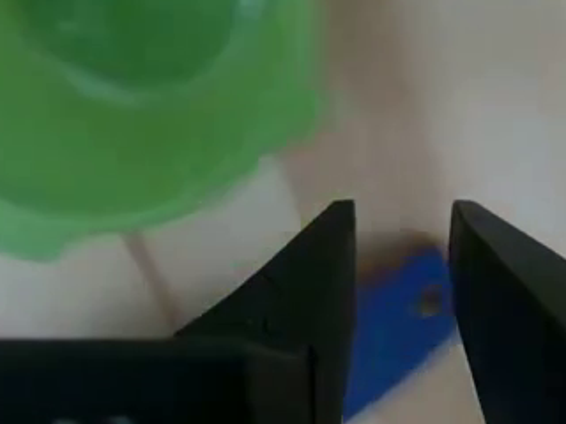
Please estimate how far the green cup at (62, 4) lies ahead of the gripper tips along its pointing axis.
1.9 centimeters

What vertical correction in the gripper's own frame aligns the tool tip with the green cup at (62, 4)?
up: 4.0 centimeters

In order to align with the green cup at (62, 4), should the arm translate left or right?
left

